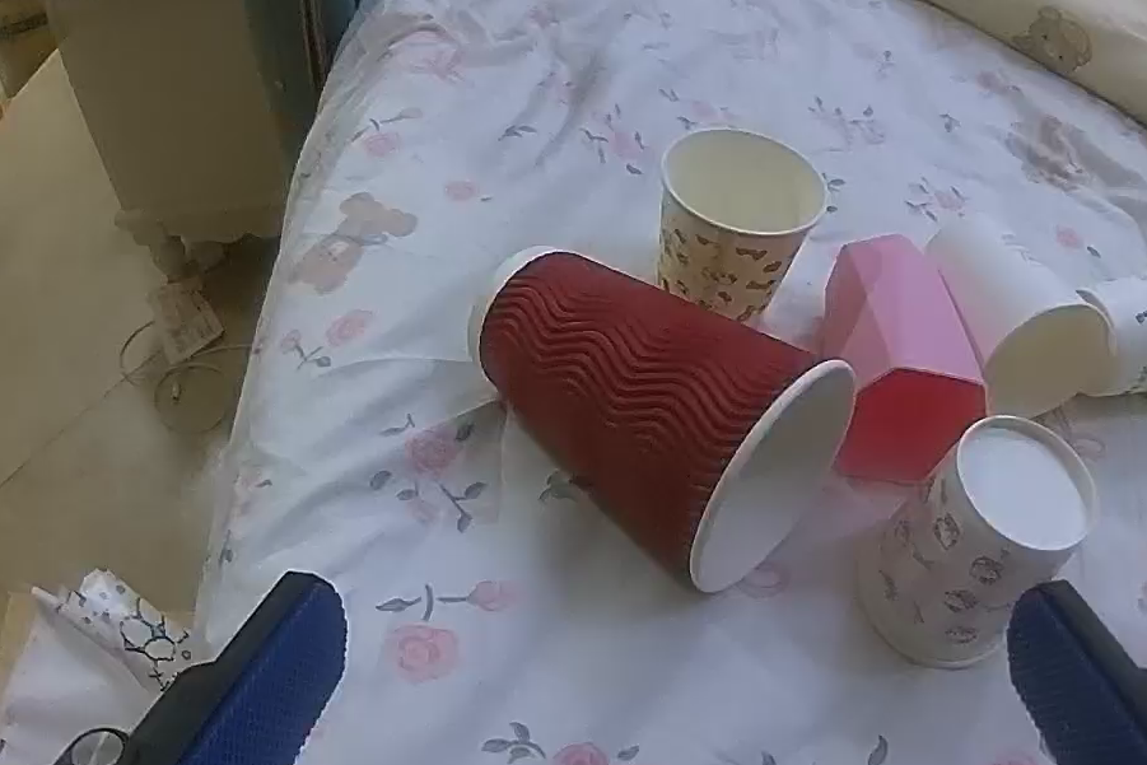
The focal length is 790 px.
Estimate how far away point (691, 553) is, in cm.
22.5
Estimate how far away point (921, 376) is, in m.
0.265
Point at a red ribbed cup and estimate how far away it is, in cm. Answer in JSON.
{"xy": [652, 421], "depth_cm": 23.1}
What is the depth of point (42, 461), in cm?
76.9
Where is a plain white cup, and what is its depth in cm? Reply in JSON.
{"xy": [1021, 320], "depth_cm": 29.0}
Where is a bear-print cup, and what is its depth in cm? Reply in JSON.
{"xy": [741, 224], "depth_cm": 29.7}
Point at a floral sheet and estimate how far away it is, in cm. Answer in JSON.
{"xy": [671, 752], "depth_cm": 21.9}
